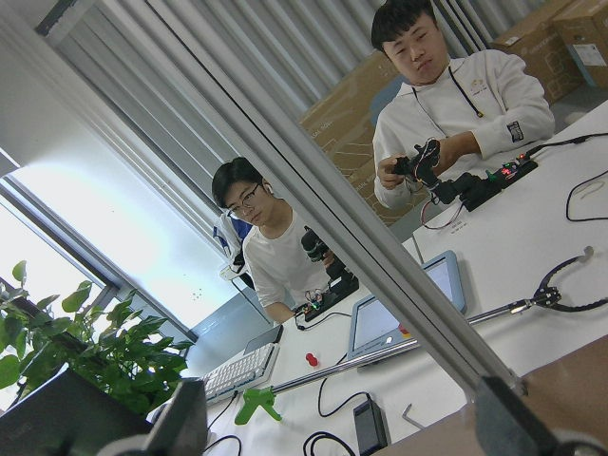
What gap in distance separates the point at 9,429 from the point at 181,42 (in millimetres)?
965

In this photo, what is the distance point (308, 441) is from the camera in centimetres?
82.3

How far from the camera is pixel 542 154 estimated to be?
1098mm

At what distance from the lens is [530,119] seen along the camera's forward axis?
128.8cm

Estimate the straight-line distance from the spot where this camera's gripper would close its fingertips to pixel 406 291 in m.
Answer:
0.367

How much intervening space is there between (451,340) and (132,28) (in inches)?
18.96

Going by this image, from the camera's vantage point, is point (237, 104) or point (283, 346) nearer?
point (237, 104)

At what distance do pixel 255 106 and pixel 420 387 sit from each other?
62.0 centimetres

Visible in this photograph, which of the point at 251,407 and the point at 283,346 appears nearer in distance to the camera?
the point at 251,407

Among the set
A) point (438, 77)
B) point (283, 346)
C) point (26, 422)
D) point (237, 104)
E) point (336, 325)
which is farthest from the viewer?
point (438, 77)

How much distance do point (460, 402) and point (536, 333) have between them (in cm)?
16.9

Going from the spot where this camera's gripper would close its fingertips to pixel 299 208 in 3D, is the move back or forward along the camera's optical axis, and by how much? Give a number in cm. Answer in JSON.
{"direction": "forward", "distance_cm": 31.3}

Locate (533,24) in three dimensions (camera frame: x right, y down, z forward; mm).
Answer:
(1389, -1246, 2685)

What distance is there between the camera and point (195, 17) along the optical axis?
1.315 ft

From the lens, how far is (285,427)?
3.312 feet

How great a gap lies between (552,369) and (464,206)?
0.651 metres

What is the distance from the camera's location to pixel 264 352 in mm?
1286

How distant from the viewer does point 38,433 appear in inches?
36.97

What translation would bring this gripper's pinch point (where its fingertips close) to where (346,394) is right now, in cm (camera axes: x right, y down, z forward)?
(7.4, 29.9, 78.4)

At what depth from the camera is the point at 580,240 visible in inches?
31.80

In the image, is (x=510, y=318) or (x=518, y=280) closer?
(x=510, y=318)

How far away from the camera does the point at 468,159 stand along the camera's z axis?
4.459 feet

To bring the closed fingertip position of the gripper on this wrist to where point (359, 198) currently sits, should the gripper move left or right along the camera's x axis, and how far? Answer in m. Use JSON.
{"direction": "right", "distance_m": 0.046}

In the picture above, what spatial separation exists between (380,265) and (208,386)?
105.6cm

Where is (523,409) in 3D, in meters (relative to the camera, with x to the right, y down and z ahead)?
(0.060, 0.050, 0.121)

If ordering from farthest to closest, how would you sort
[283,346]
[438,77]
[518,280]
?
[438,77] > [283,346] > [518,280]

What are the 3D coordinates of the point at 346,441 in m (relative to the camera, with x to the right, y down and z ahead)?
(0.077, 0.406, 0.841)
